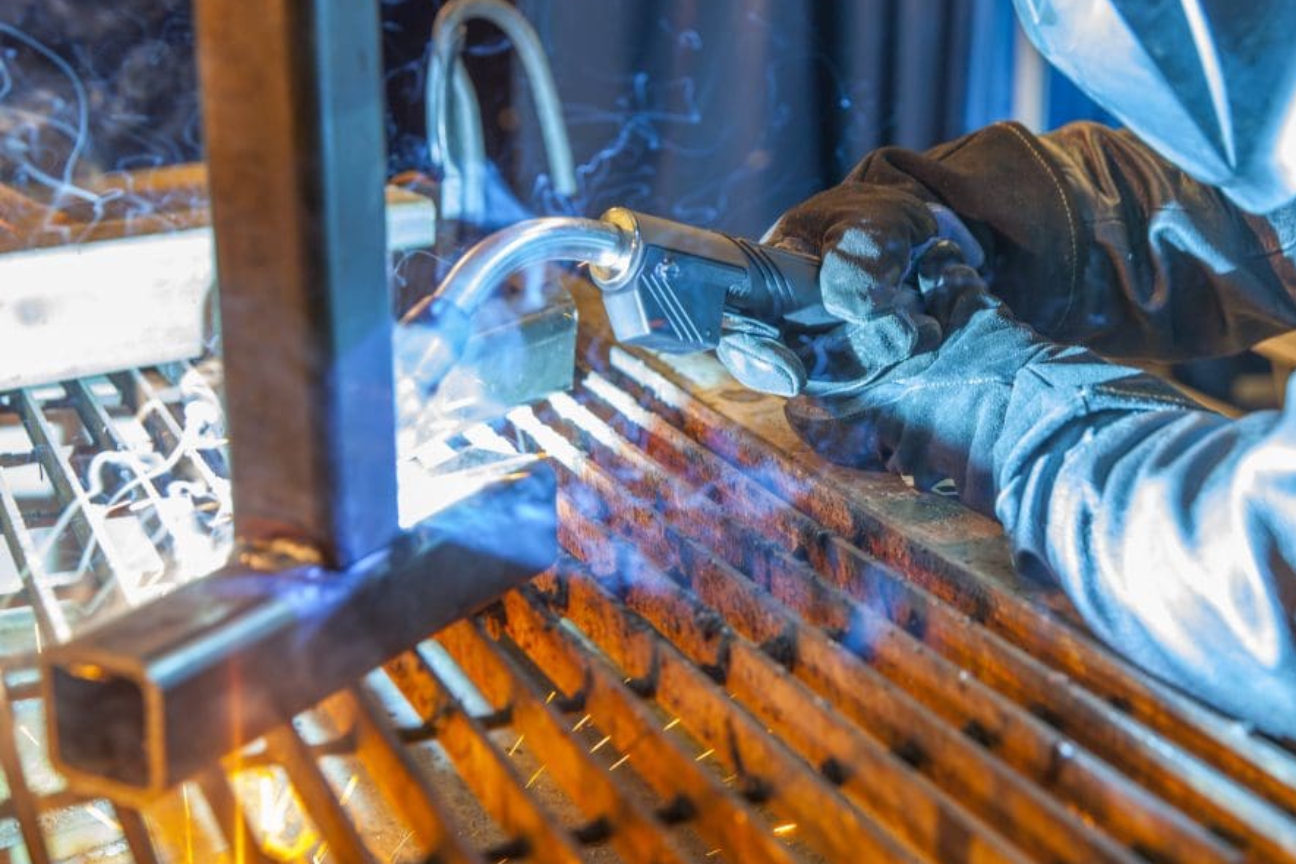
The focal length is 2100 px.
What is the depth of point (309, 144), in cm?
76.8
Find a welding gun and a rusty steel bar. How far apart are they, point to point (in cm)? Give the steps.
Welding gun: at (630, 280), depth: about 95.2 cm
Rusty steel bar: at (1024, 623), depth: about 91.3 cm
Gap in the image plane: about 23.0 cm
Depth gap = 95.2 - 91.3 = 3.9 cm
Distance = sqrt(gap in the image plane^2 + depth gap^2) = sqrt(23.0^2 + 3.9^2) = 23.3 cm
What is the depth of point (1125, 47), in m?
0.91
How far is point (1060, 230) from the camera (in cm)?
116.5
